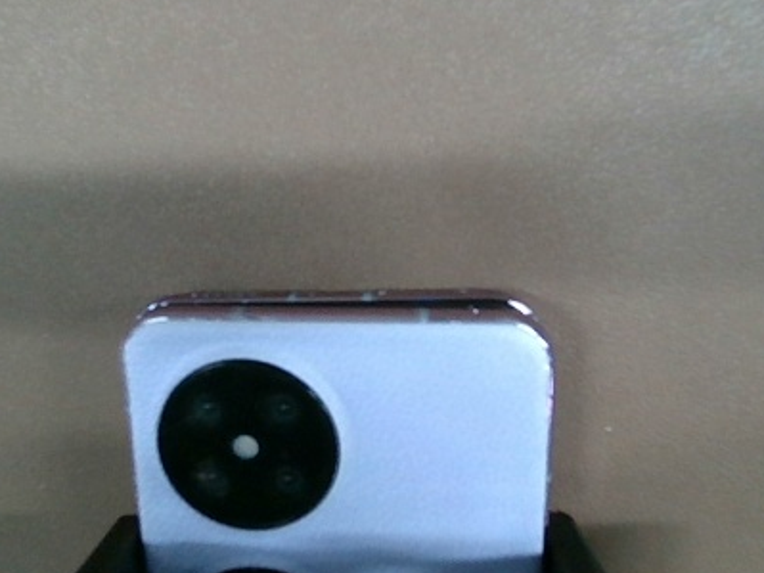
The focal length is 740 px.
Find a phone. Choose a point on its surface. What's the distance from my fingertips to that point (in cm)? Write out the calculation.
Where the fingertips would meet: at (348, 535), depth ≈ 16.4 cm
Phone: at (343, 449), depth ≈ 12.2 cm
Forward = object depth − fingertip depth = 12.2 − 16.4 = -4.2 cm
Right of the fingertips ≈ 0.2 cm
Down from the fingertips ≈ -3.0 cm
Total distance = √(forward² + right² + down²) = √((-4.2)² + 0.2² + (-3.0)²) = 5.2 cm
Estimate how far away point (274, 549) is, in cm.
12.6
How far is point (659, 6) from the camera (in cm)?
11.9
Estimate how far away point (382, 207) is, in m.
0.129
